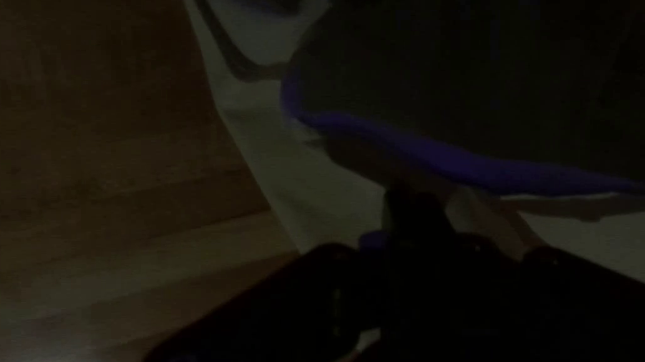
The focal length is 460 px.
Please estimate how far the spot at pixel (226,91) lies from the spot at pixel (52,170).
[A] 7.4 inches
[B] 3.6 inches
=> [B] 3.6 inches
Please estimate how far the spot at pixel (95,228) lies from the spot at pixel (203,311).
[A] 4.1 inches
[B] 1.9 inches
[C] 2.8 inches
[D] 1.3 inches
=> [C] 2.8 inches
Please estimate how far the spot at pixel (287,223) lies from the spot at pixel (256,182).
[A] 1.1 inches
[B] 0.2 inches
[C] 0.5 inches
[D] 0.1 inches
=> [A] 1.1 inches
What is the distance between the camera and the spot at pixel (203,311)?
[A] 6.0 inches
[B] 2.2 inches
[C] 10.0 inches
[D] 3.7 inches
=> [C] 10.0 inches
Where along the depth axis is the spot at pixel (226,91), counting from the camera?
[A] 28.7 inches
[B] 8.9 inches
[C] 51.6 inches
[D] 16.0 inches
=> [B] 8.9 inches
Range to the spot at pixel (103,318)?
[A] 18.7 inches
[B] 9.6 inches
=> [B] 9.6 inches
